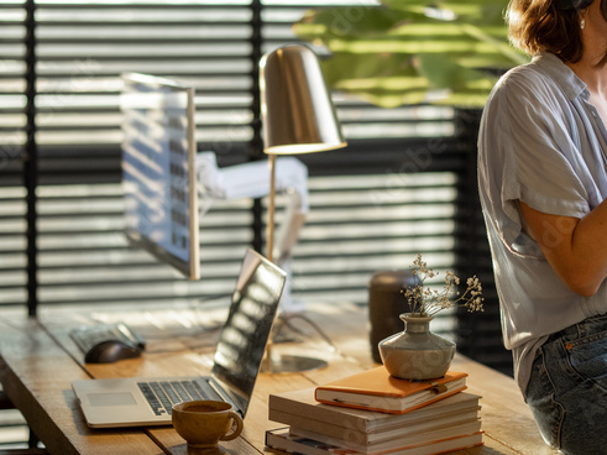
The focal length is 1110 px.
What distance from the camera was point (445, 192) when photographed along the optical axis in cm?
371

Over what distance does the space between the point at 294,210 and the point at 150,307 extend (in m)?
0.77

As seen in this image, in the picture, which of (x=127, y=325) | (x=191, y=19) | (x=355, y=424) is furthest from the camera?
(x=191, y=19)

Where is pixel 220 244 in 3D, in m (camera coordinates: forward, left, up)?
(3.50, 0.26, -0.05)

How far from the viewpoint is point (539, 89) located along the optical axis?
1.78m

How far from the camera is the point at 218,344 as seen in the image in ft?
8.08

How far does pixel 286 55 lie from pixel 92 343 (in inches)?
31.3

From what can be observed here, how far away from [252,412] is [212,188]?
900 mm

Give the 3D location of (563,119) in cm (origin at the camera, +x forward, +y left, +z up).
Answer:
(179, -42, 17)

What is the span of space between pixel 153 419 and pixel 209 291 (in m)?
1.59

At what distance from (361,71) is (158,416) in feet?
5.10

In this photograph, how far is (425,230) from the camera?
370 cm

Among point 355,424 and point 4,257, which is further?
point 4,257

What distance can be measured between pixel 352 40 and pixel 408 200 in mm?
636

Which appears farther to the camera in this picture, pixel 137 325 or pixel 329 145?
pixel 137 325

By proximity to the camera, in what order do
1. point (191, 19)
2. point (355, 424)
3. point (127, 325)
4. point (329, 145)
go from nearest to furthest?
point (355, 424), point (329, 145), point (127, 325), point (191, 19)

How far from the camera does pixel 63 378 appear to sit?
230cm

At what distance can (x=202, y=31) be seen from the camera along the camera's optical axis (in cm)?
346

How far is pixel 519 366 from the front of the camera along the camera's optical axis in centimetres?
183

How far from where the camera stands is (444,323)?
3.73m

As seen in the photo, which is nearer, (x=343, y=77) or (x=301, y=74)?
(x=301, y=74)

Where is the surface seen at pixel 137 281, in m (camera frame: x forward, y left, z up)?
(3.40, 0.50, -0.16)

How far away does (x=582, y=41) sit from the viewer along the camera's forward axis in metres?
1.85
